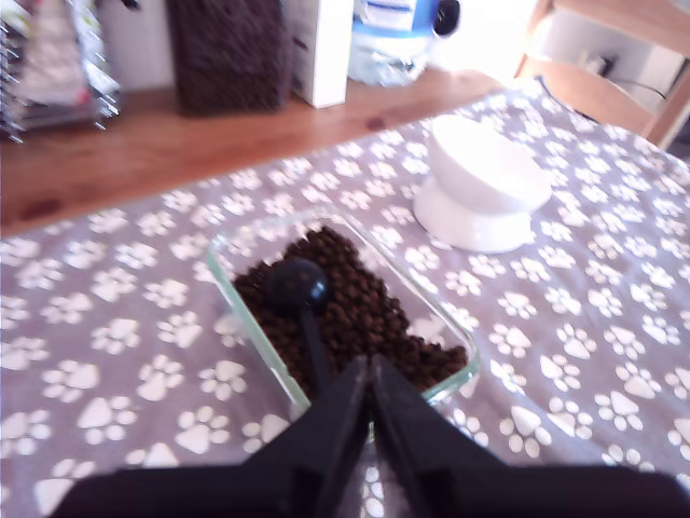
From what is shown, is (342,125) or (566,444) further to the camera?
(342,125)

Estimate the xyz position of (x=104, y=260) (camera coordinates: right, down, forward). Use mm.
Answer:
(-207, -4, 410)

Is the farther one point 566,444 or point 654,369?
point 654,369

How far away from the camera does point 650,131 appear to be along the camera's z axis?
76.3 centimetres

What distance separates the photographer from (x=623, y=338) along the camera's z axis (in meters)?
0.408

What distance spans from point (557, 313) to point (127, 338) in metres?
0.346

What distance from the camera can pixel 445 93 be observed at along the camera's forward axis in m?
0.773

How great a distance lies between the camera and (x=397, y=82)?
769mm

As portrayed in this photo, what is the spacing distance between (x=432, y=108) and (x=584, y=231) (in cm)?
31.1

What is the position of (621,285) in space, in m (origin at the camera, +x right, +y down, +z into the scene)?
(0.252, 0.019, 0.459)

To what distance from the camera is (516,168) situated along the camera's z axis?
509 millimetres

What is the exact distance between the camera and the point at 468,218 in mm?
462

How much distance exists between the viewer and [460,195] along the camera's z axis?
0.449 metres

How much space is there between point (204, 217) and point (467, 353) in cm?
28.7

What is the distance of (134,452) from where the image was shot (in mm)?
293

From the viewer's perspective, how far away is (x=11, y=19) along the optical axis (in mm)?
481

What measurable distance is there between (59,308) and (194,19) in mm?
363

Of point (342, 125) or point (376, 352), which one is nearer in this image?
point (376, 352)

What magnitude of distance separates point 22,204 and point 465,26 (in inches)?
27.79

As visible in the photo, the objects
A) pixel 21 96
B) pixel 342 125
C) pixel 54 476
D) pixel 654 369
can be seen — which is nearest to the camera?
pixel 54 476

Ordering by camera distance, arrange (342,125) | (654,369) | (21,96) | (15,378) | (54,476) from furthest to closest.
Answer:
(342,125) → (21,96) → (654,369) → (15,378) → (54,476)

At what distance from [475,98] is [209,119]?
412 millimetres

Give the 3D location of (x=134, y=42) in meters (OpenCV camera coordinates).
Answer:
(-0.282, -0.287, 0.634)
